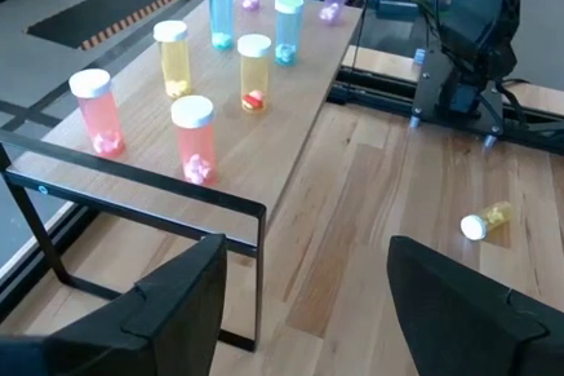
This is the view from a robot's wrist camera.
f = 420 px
Q1. Is the white cap near (x=192, y=107) narrow enough for the fingers, given they open to 6 centimetres? Answer yes or no.
A1. yes

Q2. Toward the white cap near (x=192, y=107): must the pink bottle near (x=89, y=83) shift left or right in the frame?
A2. right

